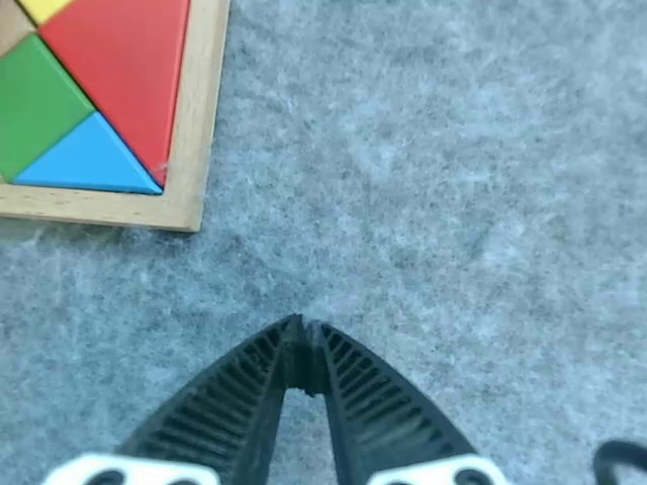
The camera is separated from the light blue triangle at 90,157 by 5.4in.
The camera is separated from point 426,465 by 3.1in.
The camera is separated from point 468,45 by 5.6in.
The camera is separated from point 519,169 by 5.3in.
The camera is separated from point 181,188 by 5.4in.
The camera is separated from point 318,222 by 5.5in.
